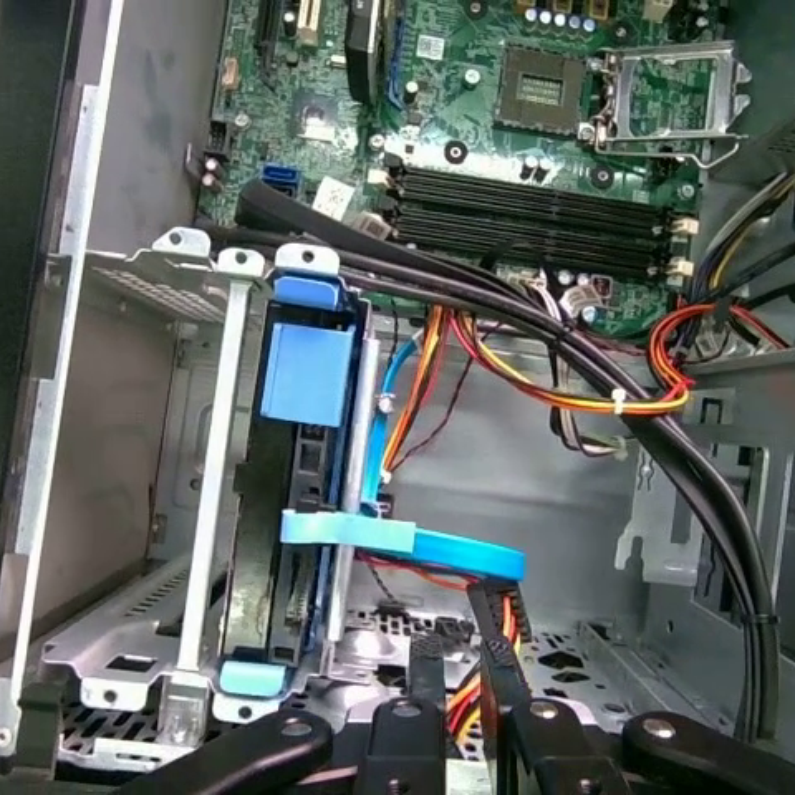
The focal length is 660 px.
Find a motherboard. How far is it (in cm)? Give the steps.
Pixel: (474, 131)
Edge pixels: (216, 92), (699, 174)
Span in pixels = sqrt((699 - 216)^2 + (174 - 92)^2) = 490 px
Physical span: about 24.4 cm
Distance from the camera = focal length * physical span / span in pixels = 660 * 24.4 / 490 = 32.9 cm
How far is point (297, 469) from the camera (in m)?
0.183
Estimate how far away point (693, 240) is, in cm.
33.6
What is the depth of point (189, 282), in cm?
21.3
